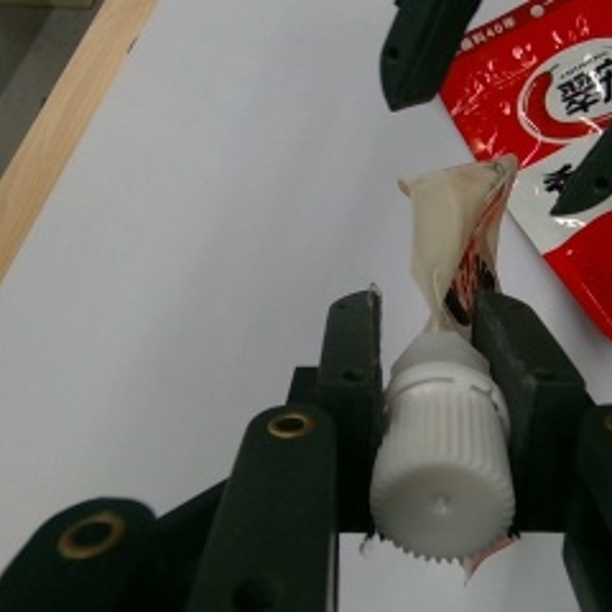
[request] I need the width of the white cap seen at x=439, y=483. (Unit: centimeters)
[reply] 1.8 cm
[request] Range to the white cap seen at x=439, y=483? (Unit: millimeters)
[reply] 75 mm
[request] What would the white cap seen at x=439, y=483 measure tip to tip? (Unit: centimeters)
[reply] 3.7 cm
